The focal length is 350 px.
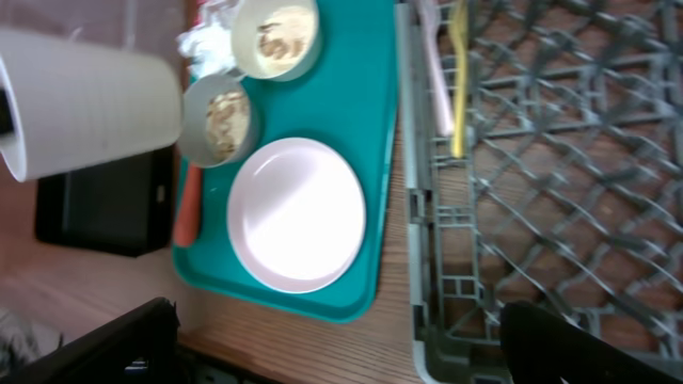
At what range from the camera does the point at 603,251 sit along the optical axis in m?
0.309

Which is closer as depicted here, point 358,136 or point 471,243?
point 471,243

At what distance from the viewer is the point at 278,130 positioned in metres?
0.451

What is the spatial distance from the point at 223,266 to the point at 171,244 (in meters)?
0.104

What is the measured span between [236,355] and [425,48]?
44.6cm

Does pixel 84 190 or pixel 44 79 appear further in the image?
pixel 84 190

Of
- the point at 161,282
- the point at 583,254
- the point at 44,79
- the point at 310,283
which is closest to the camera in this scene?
the point at 44,79

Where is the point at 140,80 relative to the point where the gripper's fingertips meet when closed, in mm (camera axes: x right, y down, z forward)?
(-112, -97, 99)

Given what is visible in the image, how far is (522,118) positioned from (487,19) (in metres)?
0.109

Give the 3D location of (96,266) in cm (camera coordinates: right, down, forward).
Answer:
(-40.9, 12.8, 57.9)

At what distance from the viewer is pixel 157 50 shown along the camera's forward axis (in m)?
0.473

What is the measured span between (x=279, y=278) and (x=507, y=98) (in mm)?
329

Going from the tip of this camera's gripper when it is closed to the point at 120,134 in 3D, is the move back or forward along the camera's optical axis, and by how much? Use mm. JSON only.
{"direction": "forward", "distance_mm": 90}

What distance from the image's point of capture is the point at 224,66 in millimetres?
451

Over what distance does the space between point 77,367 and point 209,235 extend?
449 mm

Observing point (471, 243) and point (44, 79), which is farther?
point (471, 243)

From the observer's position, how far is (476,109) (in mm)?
349

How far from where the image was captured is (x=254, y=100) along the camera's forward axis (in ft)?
1.531

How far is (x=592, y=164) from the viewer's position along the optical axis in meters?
0.316

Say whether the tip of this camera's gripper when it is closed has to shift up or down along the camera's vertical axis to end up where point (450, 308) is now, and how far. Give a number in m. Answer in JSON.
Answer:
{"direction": "down", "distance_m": 0.086}

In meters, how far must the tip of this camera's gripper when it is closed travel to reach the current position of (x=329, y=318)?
0.326

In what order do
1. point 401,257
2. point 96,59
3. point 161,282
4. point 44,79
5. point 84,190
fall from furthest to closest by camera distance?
point 84,190, point 161,282, point 401,257, point 96,59, point 44,79

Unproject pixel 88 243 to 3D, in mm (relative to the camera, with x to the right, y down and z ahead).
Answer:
(-430, 92, 589)

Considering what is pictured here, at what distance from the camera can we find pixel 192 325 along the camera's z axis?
0.495 metres

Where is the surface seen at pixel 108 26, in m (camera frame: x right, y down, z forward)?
(-0.398, -0.284, 0.592)

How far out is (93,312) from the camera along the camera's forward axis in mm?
577

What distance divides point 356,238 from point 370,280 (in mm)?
49
